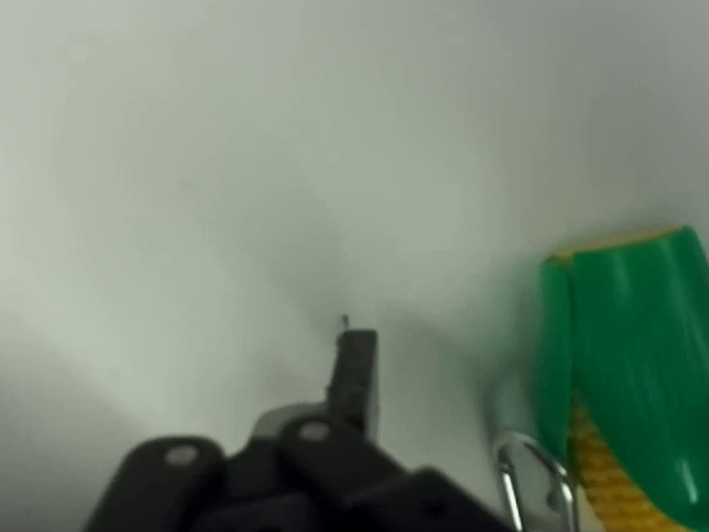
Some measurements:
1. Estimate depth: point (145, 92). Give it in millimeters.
173
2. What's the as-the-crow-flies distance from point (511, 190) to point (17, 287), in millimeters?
111
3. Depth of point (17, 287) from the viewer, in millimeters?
175
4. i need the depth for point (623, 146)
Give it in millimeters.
182
